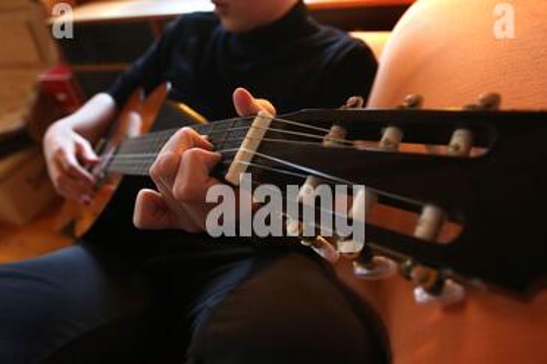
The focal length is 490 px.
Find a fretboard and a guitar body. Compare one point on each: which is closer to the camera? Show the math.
Fretboard: at (155, 143), depth ~ 59.8 cm
Guitar body: at (119, 132), depth ~ 82.8 cm
Compare the depths: 59.8 < 82.8
Closer: fretboard
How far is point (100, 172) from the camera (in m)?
0.768
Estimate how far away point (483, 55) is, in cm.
42.8
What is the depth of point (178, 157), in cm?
41.3
